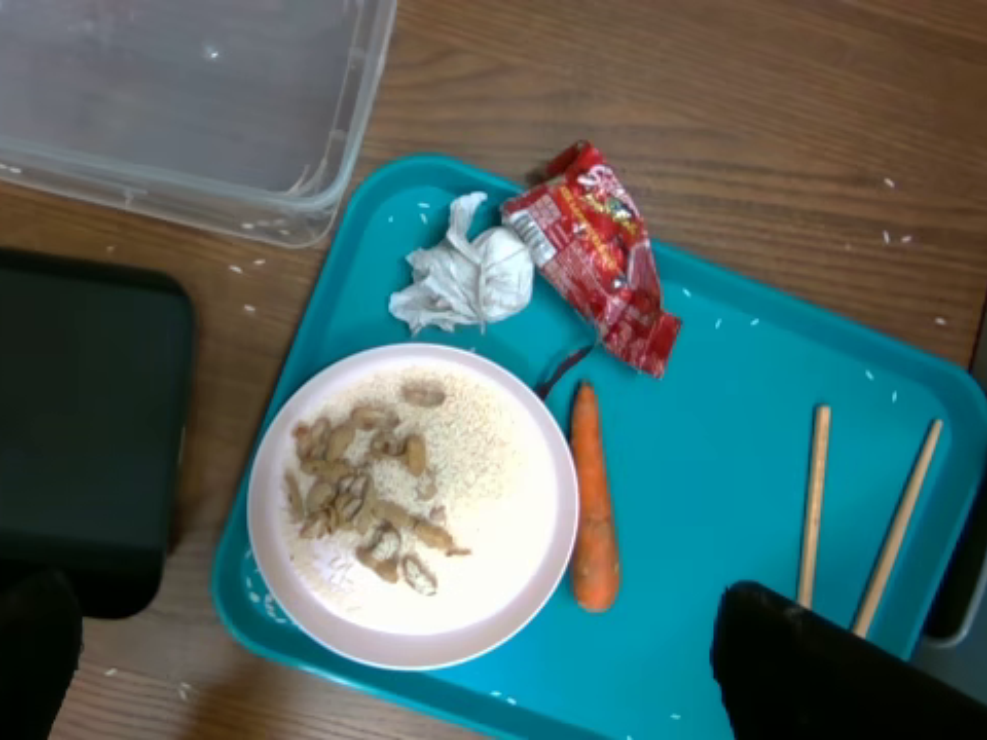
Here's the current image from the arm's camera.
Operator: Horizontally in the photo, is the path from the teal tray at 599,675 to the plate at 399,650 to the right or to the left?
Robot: left
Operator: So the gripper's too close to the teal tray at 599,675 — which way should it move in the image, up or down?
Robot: up
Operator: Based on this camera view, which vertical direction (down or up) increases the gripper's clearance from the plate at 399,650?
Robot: up
